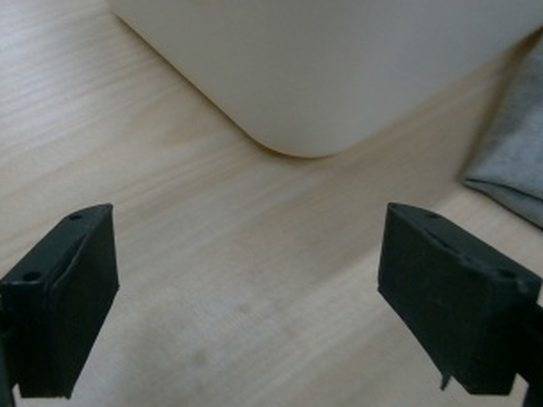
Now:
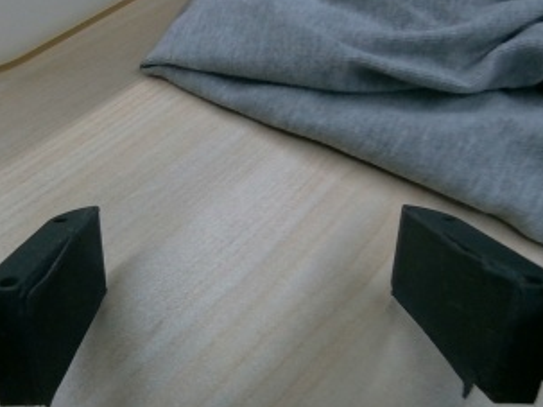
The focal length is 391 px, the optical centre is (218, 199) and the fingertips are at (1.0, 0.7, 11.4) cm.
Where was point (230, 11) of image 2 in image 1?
out of view
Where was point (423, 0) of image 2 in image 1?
out of view
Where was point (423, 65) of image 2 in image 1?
out of view
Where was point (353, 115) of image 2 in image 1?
out of view
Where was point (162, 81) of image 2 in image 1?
[483, 196]
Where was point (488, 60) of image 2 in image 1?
out of view
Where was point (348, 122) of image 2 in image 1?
out of view
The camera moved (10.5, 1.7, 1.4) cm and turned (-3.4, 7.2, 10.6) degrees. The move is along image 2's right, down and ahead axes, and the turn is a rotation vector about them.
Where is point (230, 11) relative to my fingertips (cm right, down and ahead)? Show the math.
Same point in image 1: out of view, so can't triangulate
Estimated depth ≈ 14.9 cm
Right of the camera = (x − centre x) × depth ÷ focal length = (230 − 218) × 14.9 ÷ 391 = 0.5 cm
Down from the camera = (y − centre y) × depth ÷ focal length = (11 − 199) × 14.9 ÷ 391 = -7.2 cm
From the fingertips = (right, down, depth) − fingertips = (0.5, -7.2, 14.9) − (1.0, 0.7, 11.4) = (-0.5, -7.9, 3.5) cm
Would closing now pinch that exact spot? no
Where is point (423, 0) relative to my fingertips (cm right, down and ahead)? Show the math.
Same point in image 1: out of view, so can't triangulate
Estimated depth ≈ 15.1 cm
Right of the camera = (x − centre x) × depth ÷ focal length = (423 − 218) × 15.1 ÷ 391 = 7.9 cm
Down from the camera = (y − centre y) × depth ÷ focal length = (0 − 199) × 15.1 ÷ 391 = -7.7 cm
From the fingertips = (right, down, depth) − fingertips = (7.9, -7.7, 15.1) − (1.0, 0.7, 11.4) = (6.9, -8.4, 3.7) cm
Would closing now pinch that exact spot? no
